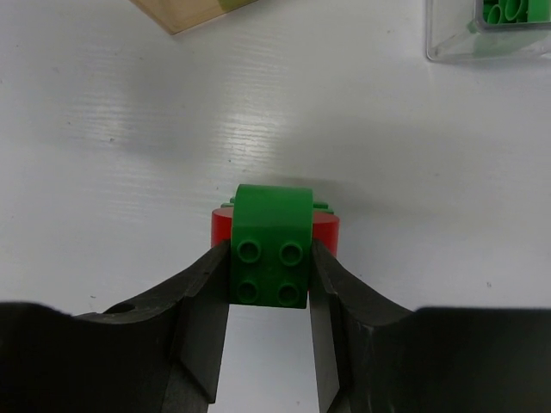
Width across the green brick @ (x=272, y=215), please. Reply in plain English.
The real-world width of the green brick @ (x=272, y=215) is close to 30 millimeters.
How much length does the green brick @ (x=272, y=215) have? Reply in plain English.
The overall length of the green brick @ (x=272, y=215) works out to 48 millimeters.
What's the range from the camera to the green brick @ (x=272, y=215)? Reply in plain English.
Looking through the camera, the green brick @ (x=272, y=215) is about 132 millimeters away.
